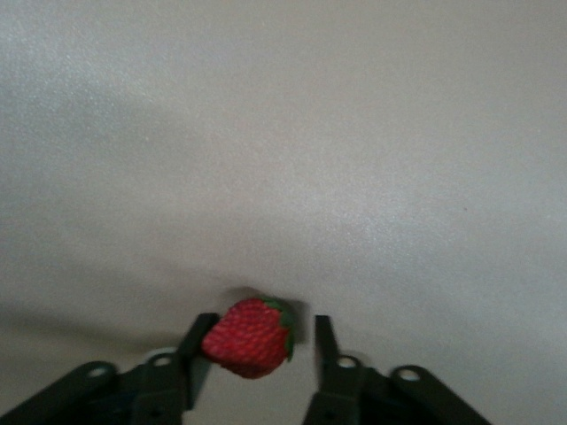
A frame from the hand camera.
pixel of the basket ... Not in frame.
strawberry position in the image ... (251, 336)
